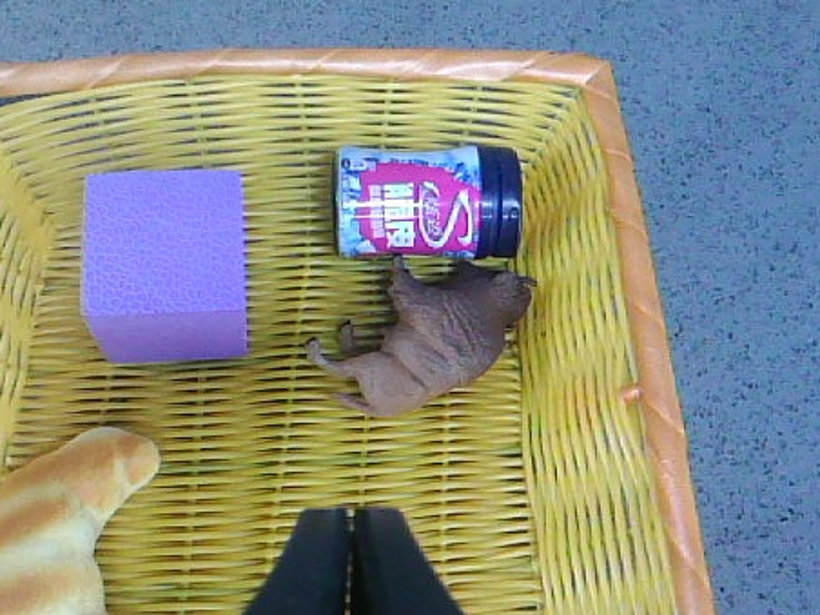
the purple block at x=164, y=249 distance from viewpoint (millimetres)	341
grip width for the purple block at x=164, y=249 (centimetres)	6.0
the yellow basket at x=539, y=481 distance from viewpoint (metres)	0.361
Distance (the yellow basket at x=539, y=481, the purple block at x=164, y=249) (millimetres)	175
